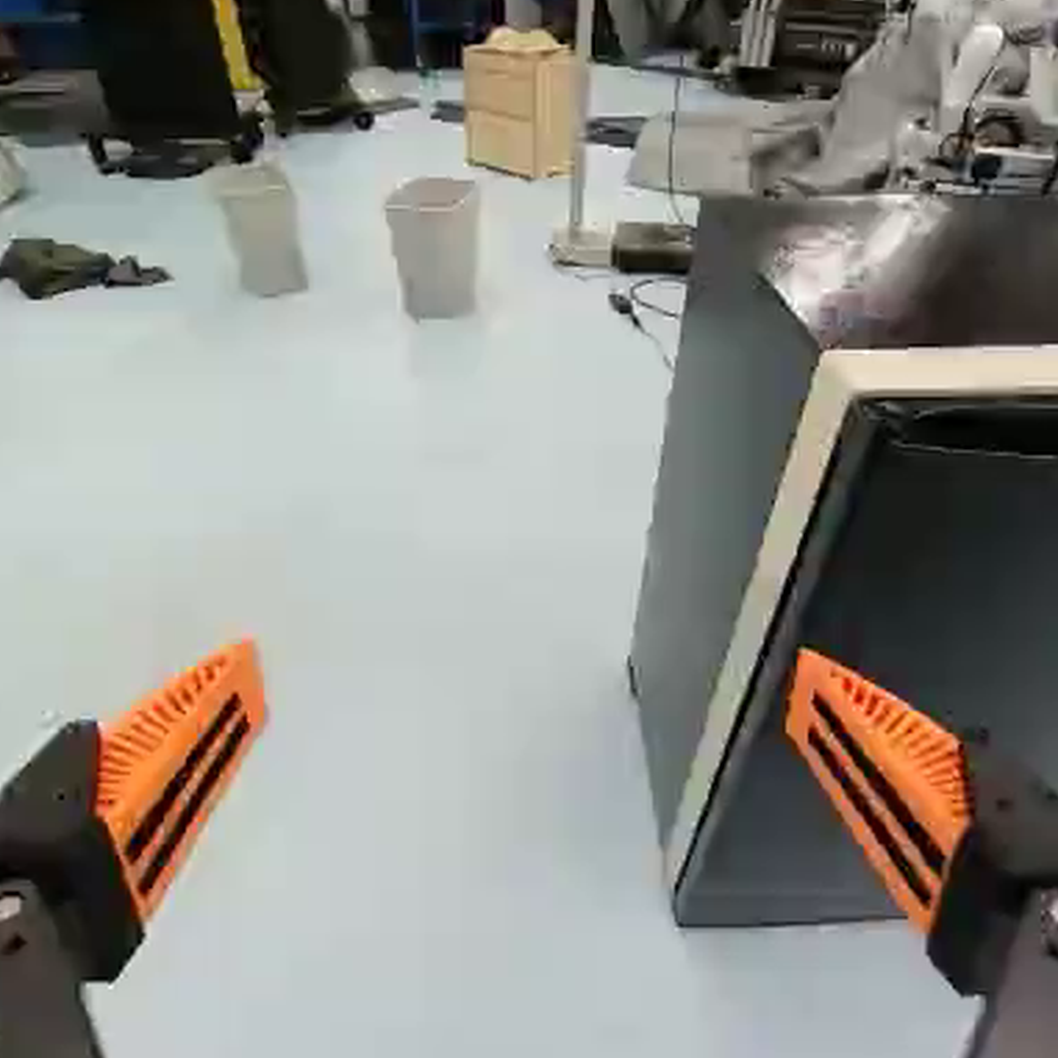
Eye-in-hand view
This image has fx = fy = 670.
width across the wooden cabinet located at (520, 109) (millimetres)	548
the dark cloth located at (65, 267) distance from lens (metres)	2.37
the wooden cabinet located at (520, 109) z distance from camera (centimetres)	323
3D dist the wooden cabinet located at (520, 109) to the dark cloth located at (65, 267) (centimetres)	213
